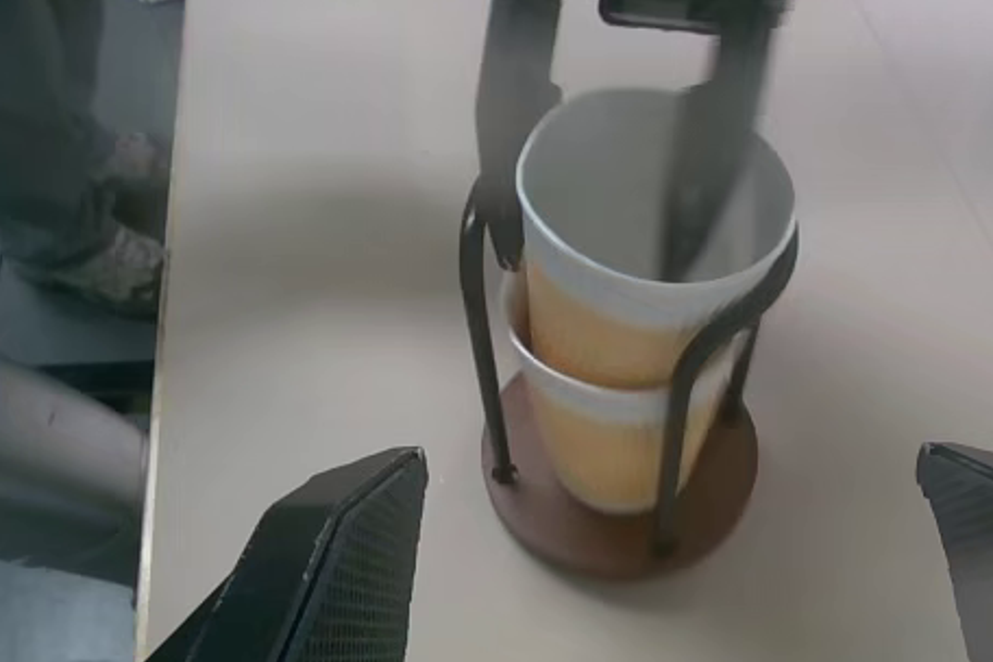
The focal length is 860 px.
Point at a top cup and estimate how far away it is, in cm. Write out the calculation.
Pixel: (615, 327)
Edge pixels: (645, 90), (672, 368)
Apparent size = √((672 - 645)² + (368 - 90)²) = 279 px
Real size ≈ 7.5 cm
Depth = focal length · real size / apparent size = 860 · 7.5 / 279 = 23.1 cm
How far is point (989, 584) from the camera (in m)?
0.09
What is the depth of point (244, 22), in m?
0.44
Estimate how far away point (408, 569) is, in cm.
9.7
